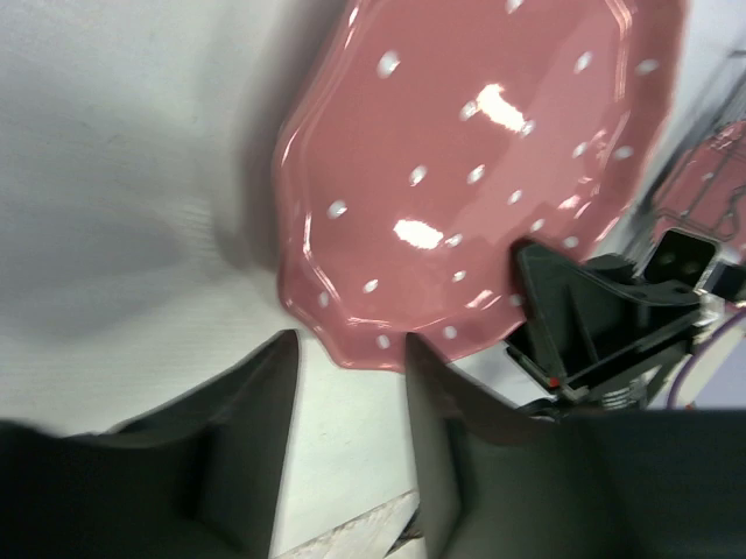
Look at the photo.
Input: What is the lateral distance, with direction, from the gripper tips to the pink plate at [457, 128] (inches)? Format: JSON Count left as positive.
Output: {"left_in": -1.5}
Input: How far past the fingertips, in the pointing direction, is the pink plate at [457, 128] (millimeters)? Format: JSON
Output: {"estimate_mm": 68}
